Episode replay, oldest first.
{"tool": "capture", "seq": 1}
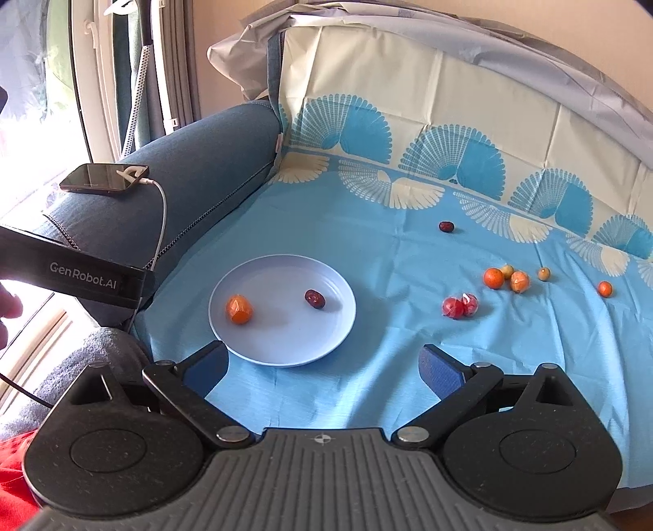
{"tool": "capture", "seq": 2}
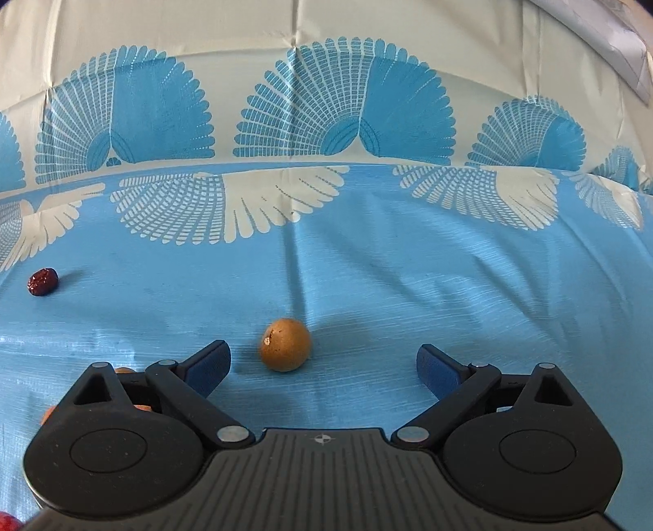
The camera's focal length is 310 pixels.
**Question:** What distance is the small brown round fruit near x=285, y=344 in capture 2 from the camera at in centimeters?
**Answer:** I'd say 14.4 cm.

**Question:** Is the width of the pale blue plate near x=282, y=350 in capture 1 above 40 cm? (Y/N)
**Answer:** N.

